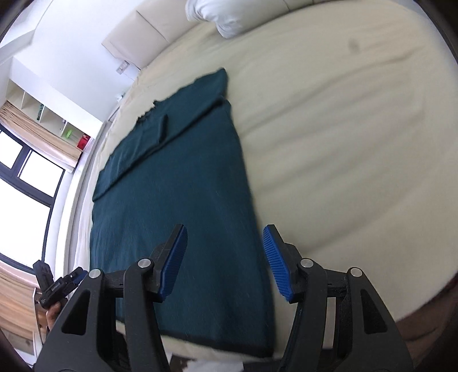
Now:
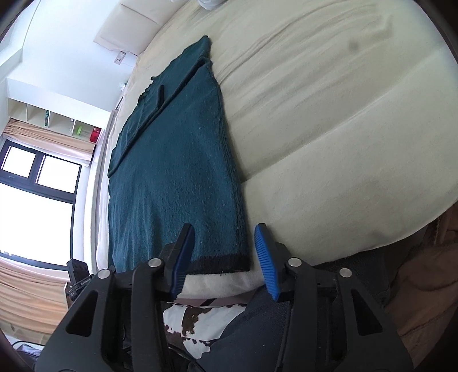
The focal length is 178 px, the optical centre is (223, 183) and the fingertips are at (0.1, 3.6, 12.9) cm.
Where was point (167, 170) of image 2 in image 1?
[167, 226]
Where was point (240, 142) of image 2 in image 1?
[266, 220]
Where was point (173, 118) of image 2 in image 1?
[180, 164]
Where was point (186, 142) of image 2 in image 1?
[196, 201]
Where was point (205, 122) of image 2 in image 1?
[223, 185]
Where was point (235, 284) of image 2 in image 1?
[248, 357]
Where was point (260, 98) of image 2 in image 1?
[292, 172]
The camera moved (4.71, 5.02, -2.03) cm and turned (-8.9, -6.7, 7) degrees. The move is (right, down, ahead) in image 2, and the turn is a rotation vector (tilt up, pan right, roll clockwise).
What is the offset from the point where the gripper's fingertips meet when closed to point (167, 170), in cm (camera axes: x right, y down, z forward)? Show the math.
In image 1: (167, 226)
Lens distortion: too large to triangulate
Depth by eye ~ 26.8 cm
Right of the camera ~ -8.8 cm
Down from the camera ~ -2.0 cm
From the fingertips = (right, down, depth) - fingertips = (-8.8, -2.0, 26.8) - (0.1, 3.6, 12.9) = (-8.9, -5.6, 13.9) cm
Between the fingers? no
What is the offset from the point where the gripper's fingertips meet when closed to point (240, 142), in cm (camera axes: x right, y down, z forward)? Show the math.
In image 1: (266, 220)
Lens distortion: small
Corrected for the turn = (266, 220) rotated by (8.9, 6.7, -7) degrees = (290, 186)
Shift in x = 290 - 240 = 50 px
Pixels from centre = 290 - 223 = 67 px
Depth = (focal length * move right - pixels from centre * move ahead) / shift = (178 * 4.71 - 67 * (-2.03)) / 50 = (838.38 - (-136.01)) / 50 = 974.39 / 50 = 19.5 cm
Right of the camera ~ 2.0 cm
Down from the camera ~ -4.6 cm
From the fingertips = (right, down, depth) - fingertips = (2.0, -4.6, 19.5) - (0.1, 3.6, 12.9) = (1.9, -8.2, 6.6) cm
Between the fingers? no
